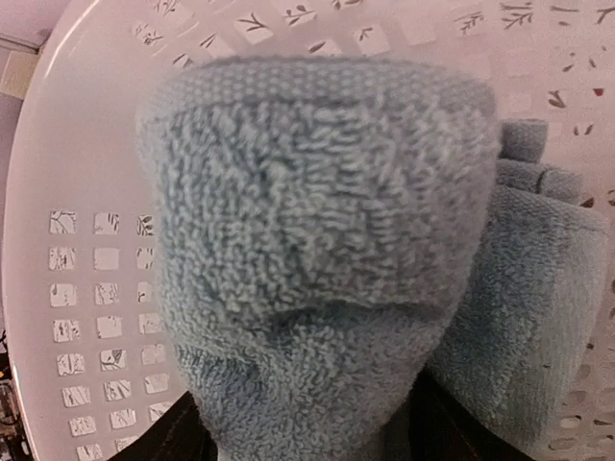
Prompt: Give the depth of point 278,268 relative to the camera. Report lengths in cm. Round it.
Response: Its depth is about 5 cm.

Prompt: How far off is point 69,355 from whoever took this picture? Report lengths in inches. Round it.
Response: Somewhere near 3 in.

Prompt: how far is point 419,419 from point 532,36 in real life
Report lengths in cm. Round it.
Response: Best guess: 14 cm.

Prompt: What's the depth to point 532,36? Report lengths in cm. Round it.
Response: It's about 9 cm away.

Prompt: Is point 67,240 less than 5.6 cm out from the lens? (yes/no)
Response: no

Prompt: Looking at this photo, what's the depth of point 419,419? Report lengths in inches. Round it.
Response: 3 in or so.

